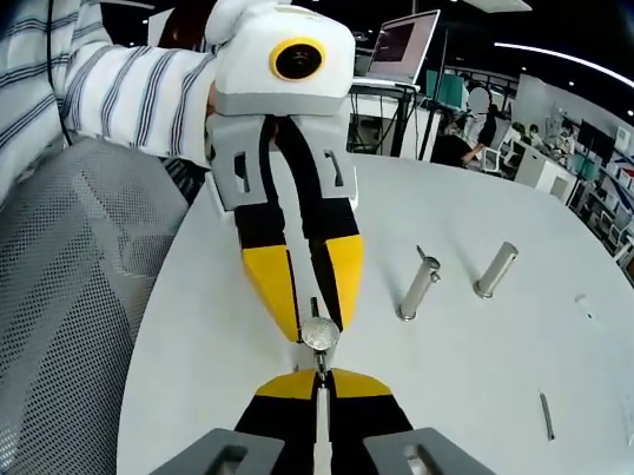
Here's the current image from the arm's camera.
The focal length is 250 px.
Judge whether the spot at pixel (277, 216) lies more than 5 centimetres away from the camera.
Yes
